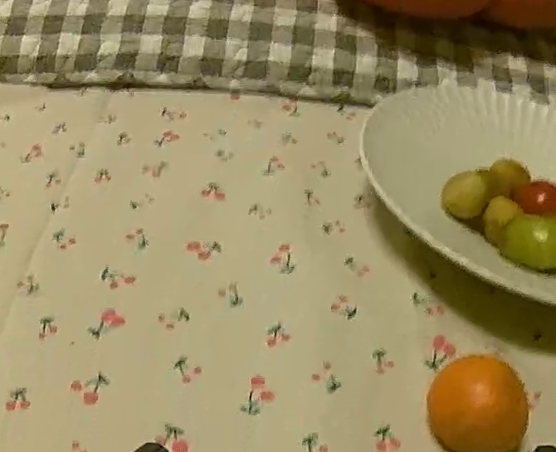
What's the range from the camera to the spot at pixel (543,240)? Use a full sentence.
The z-distance from the camera to the spot at pixel (543,240) is 11.4 inches.
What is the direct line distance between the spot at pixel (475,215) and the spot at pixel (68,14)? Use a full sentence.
distance from the spot at pixel (475,215) to the spot at pixel (68,14) is roughly 12.6 inches
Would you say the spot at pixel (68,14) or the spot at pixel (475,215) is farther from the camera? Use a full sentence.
Between the spot at pixel (68,14) and the spot at pixel (475,215), the more distant from the lens is the spot at pixel (68,14).
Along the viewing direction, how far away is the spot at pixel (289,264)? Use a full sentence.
Relative to the camera, the spot at pixel (289,264) sits at a depth of 12.0 inches.
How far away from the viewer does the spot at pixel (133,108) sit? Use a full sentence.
Along the camera's viewing axis, the spot at pixel (133,108) is 16.3 inches out.
